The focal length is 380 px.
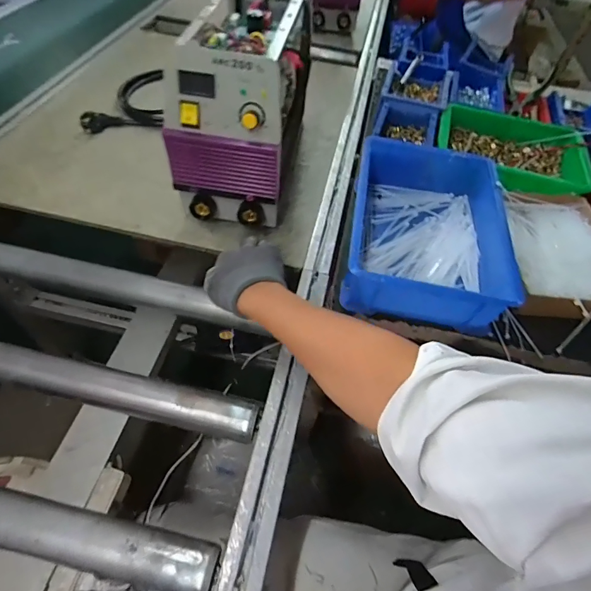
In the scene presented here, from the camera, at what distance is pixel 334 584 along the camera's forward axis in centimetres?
44.9

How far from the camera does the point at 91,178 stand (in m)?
0.643

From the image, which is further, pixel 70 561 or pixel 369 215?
pixel 369 215

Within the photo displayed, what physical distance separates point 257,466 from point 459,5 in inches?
54.22

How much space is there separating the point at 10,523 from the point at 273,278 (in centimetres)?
36.4

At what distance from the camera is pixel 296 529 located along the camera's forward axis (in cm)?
51.7

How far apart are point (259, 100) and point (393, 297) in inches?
11.27

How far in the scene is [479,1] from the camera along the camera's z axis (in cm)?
108.2

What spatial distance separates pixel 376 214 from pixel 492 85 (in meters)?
0.459

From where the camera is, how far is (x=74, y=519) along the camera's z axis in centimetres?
38.5

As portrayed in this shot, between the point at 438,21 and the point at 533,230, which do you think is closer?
the point at 533,230

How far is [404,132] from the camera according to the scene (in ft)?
2.391

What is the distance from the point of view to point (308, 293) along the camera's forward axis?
546mm

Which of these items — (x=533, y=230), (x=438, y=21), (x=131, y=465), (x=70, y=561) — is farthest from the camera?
(x=438, y=21)

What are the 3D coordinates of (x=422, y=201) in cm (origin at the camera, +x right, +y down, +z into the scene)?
(21.5, -15.8, 64.9)

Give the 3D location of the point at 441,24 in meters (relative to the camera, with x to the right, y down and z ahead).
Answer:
(0.464, -0.861, 1.220)

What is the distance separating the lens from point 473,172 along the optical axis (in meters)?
0.630

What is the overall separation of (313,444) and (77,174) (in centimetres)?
85.4

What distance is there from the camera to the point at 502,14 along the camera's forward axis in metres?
1.106

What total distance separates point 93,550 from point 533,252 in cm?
65.0

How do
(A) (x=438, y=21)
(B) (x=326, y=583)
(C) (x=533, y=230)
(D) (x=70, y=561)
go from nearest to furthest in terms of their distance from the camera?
(D) (x=70, y=561) < (B) (x=326, y=583) < (C) (x=533, y=230) < (A) (x=438, y=21)

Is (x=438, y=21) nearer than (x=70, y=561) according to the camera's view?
No

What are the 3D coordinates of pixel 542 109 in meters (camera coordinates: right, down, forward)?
(0.492, -0.371, 0.766)
